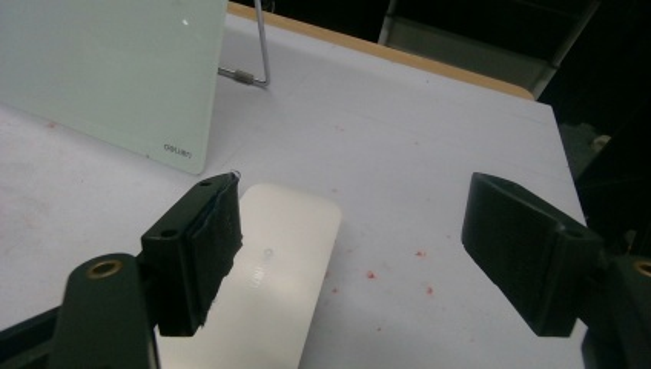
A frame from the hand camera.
Query: Does the spot at pixel x=419, y=19 fall at a range of less than 300 centimetres from the camera?
Result: yes
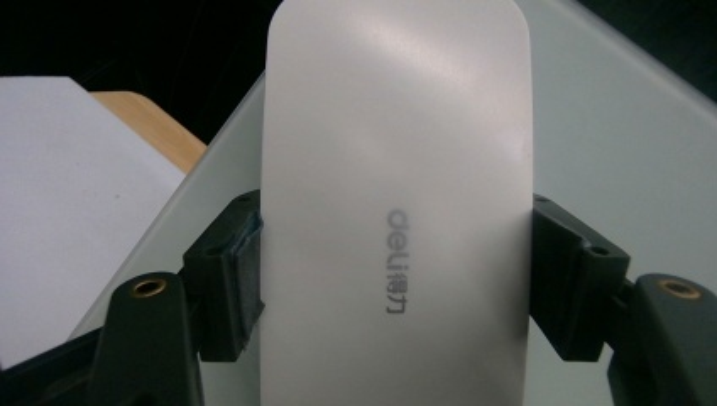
Query: Does the spot at pixel x=279, y=222 fall at a range of less than 4 centimetres from the camera?
Result: no
